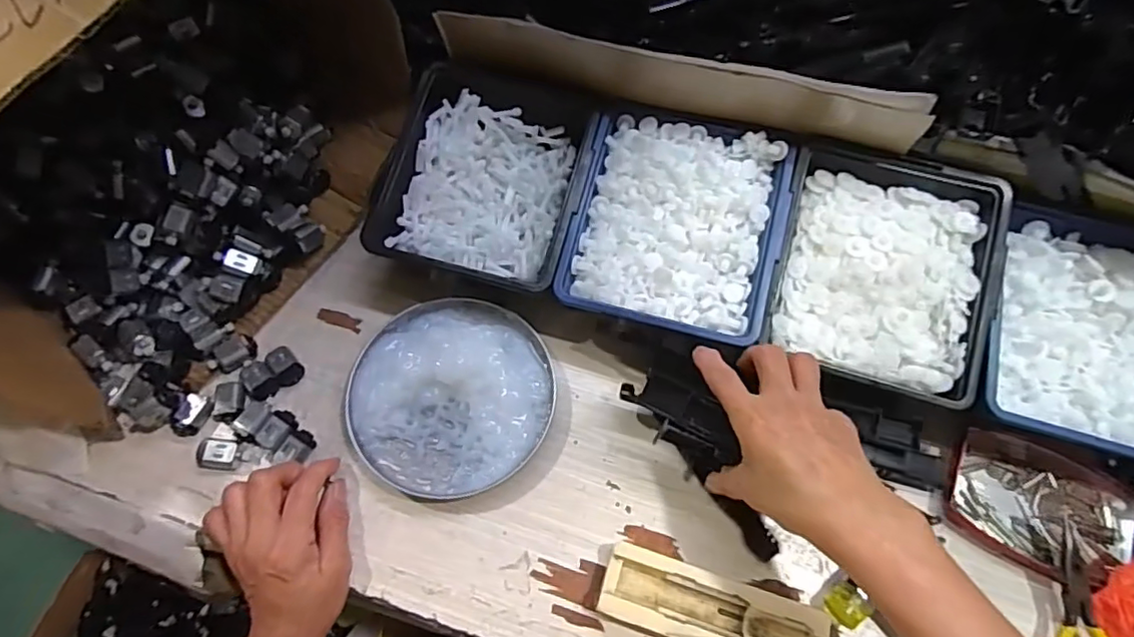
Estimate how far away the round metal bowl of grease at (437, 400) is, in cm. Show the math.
Endpoints: (343, 398), (557, 398)
Actual span ≈ 15.4 cm
Apparent span = 557 − 343 = 214 px
Focal length ≈ 590 px
Distance from the camera = focal length × actual span / apparent span = 590 × 15.4 / 214 = 42.5 cm
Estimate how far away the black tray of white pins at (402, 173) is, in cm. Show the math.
Endpoints: (505, 75), (453, 271)
Actual span ≈ 15.6 cm
Apparent span = √((505 − 453)² + (271 − 75)²) = 203 px
Distance from the camera = focal length × actual span / apparent span = 590 × 15.6 / 203 = 45.3 cm
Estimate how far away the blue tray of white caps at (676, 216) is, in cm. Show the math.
Endpoints: (571, 216), (777, 263)
Actual span ≈ 15.6 cm
Apparent span = √((777 − 571)² + (263 − 216)²) = 211 px
Distance from the camera = focal length × actual span / apparent span = 590 × 15.6 / 211 = 43.6 cm
